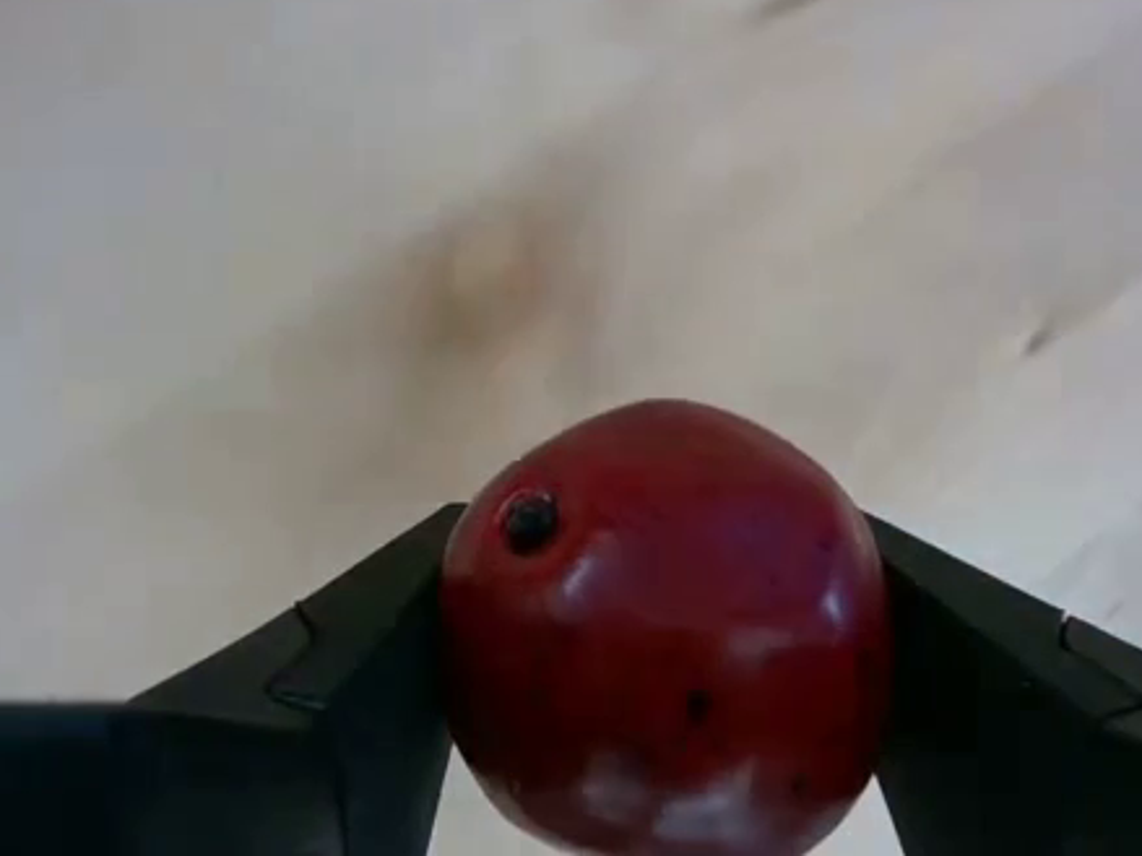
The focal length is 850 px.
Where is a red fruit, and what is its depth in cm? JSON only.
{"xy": [669, 623], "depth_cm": 7.2}
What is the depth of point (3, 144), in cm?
13.3
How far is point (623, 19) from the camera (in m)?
0.150
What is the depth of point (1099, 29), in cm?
16.9
